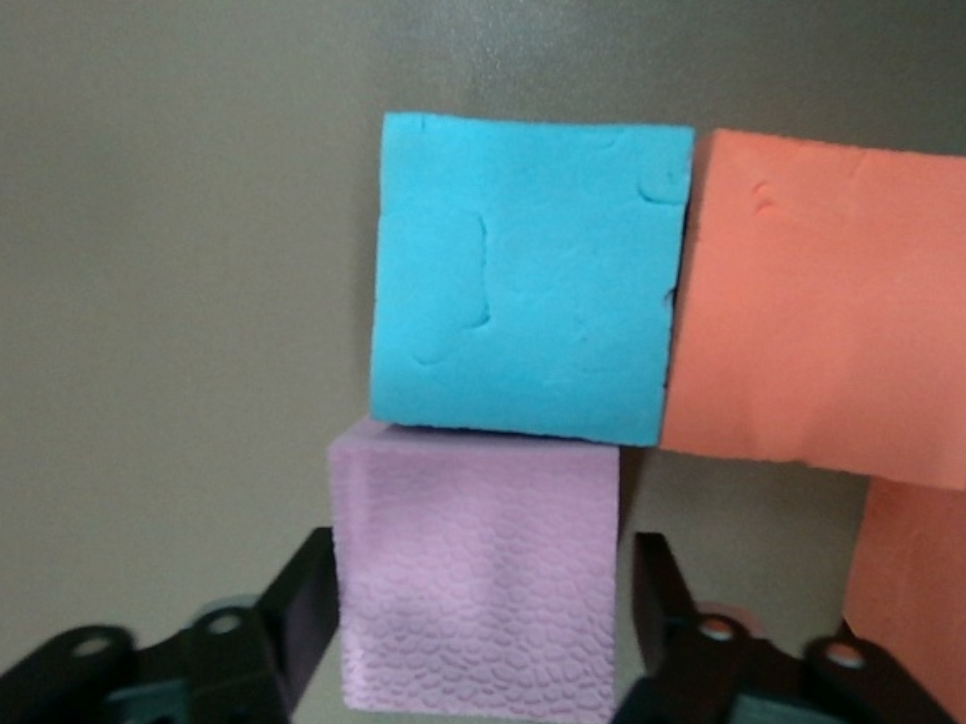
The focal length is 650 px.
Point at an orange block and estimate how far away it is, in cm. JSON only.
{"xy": [848, 273], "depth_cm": 11.7}
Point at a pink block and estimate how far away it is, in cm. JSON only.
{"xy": [478, 536], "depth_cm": 12.8}
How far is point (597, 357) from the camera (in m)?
0.125
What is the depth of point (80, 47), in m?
0.184
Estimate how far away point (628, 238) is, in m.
0.121
